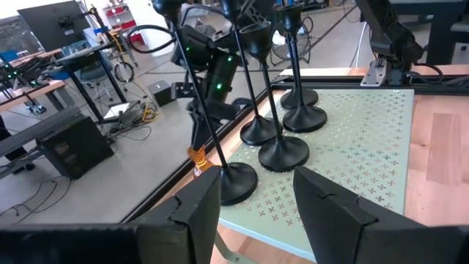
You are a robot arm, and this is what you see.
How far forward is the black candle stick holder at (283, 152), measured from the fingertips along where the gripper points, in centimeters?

Looks like 18 centimeters.

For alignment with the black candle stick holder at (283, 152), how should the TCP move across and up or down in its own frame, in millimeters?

Move the gripper 50 millimeters to the right and 71 millimeters down.

